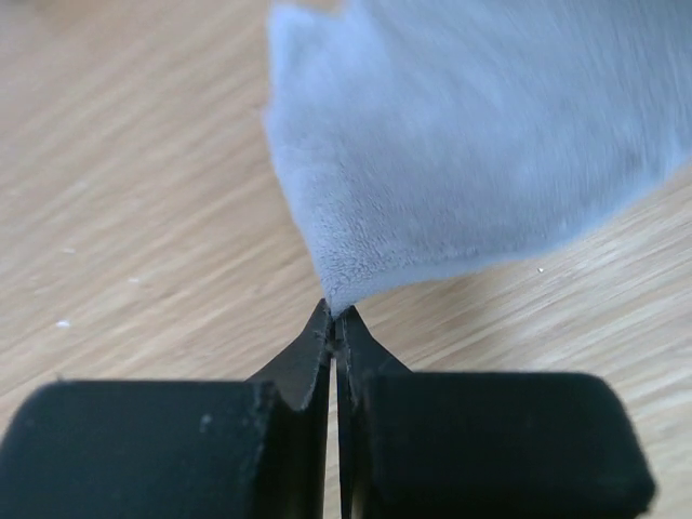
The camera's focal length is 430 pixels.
<question>Point x=226, y=160 vs point x=563, y=170: is the first one nearer the camera? (Y/N)</question>
<answer>N.</answer>
<question>Say the depth of point x=417, y=356. In mm, please.</question>
<answer>243</answer>
<question>Compute the norm of the vector from point x=417, y=356 to point x=226, y=160. In mm, please.</question>
<answer>175</answer>
<question>Checking: how far is point x=563, y=170 from point x=629, y=63 (mm)?</question>
<answer>63</answer>
<question>Need to know the nearer one: point x=604, y=393 or point x=300, y=182.</question>
<answer>point x=604, y=393</answer>
<question>Could you estimate how far point x=398, y=220 is from the camera (mm)?</question>
<answer>237</answer>
